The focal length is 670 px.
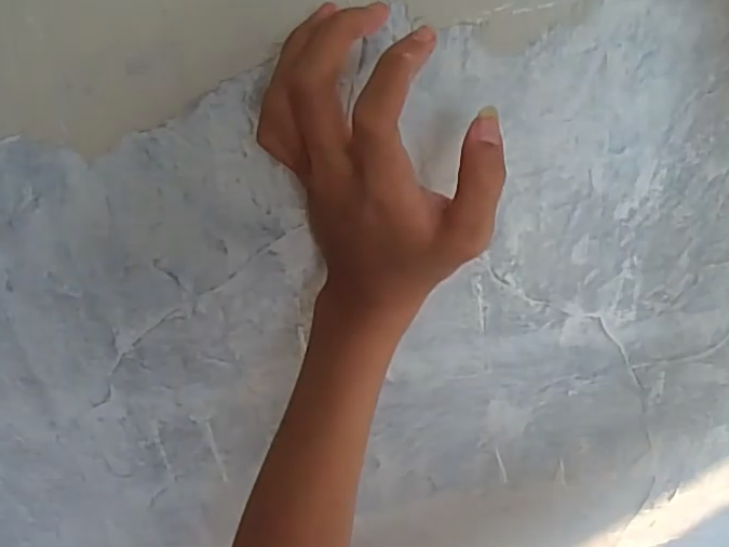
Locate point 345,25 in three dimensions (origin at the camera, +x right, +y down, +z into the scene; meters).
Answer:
(-0.013, -0.096, 0.250)

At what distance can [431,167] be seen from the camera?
33.0 centimetres

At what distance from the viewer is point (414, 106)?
0.313m

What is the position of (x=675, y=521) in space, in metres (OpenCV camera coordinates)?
(0.272, 0.228, 0.523)

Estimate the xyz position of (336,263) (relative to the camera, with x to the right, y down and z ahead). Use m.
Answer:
(-0.014, -0.005, 0.322)

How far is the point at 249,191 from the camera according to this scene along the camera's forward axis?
332 millimetres

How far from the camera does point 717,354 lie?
41.3cm

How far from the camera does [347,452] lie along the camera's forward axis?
11.66 inches

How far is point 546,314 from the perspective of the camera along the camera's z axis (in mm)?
385

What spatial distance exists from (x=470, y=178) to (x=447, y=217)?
2.0cm

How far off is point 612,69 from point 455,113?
0.082 metres

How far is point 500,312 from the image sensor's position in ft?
1.256

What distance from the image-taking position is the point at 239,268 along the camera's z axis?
354 mm

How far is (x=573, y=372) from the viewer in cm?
41.3
